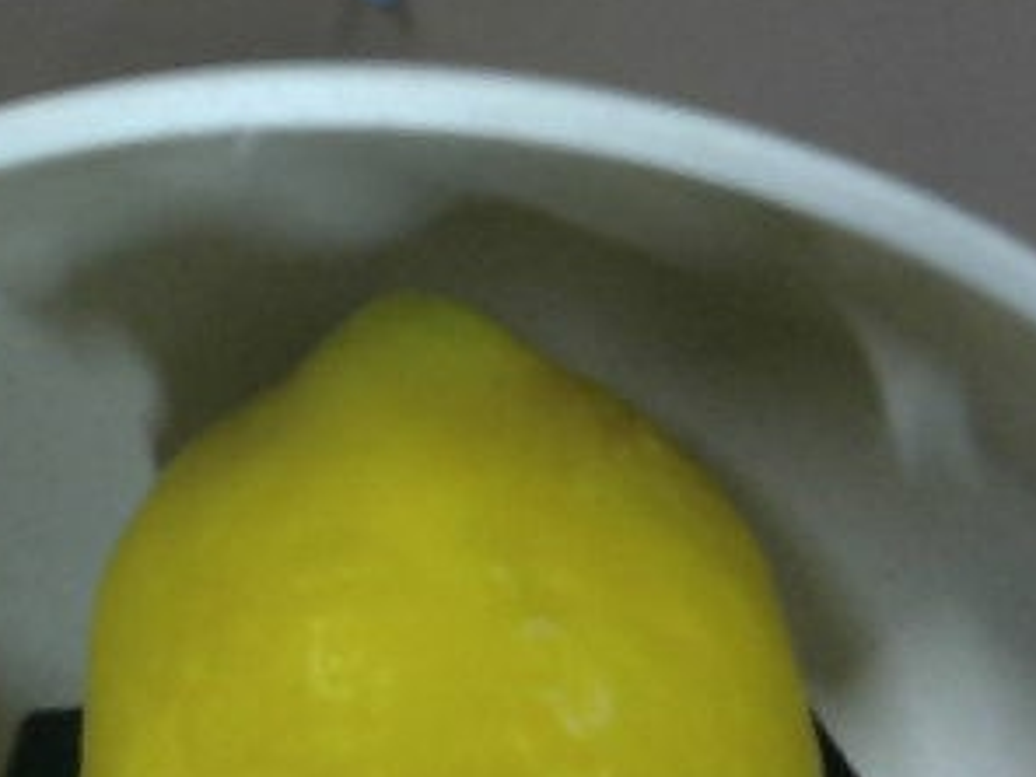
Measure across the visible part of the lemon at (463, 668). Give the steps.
True size ≈ 5.4 cm
Edges: (89, 668), (792, 668)
Size in pixels = 792 - 89 = 703 px
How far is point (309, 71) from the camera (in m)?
0.159
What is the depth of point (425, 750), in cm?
11.2
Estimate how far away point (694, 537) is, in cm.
12.6
